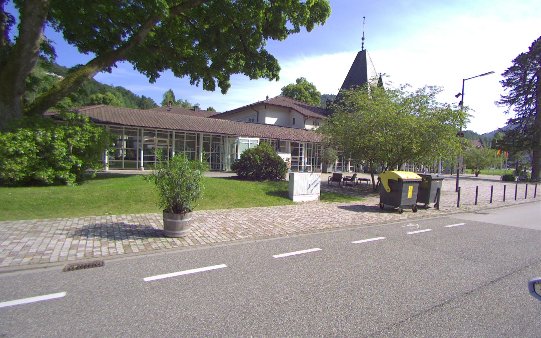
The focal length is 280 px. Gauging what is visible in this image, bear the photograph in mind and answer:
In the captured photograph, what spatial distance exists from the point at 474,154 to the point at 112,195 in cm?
5124

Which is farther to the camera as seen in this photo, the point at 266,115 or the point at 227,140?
the point at 266,115

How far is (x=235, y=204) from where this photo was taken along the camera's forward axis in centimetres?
932

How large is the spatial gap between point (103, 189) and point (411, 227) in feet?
30.1

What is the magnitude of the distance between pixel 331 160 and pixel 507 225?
22334 mm

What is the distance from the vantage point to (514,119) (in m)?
34.4

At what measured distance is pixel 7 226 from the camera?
561 centimetres

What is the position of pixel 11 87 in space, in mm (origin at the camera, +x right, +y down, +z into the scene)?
(-9079, -2809, 9659)

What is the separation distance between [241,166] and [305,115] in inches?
931

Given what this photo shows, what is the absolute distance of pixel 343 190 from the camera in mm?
14710

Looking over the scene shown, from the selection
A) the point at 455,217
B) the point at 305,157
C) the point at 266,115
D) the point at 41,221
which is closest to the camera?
the point at 41,221

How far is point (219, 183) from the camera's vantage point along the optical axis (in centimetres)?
1127

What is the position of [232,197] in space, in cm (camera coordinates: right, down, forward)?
(-143, 92, 1002)

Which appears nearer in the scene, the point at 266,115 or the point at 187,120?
the point at 187,120

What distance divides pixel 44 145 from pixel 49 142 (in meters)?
0.91

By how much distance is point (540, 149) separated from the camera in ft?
115

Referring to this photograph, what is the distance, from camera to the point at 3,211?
662 cm

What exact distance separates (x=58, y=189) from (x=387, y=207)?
11.2 meters

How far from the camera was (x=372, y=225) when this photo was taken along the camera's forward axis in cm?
762

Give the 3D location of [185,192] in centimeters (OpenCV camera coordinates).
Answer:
(-177, 42, 563)

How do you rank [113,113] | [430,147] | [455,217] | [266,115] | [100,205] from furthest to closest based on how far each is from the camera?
[266,115]
[113,113]
[430,147]
[455,217]
[100,205]

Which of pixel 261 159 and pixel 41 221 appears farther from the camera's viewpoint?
pixel 261 159

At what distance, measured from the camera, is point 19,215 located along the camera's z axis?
651cm
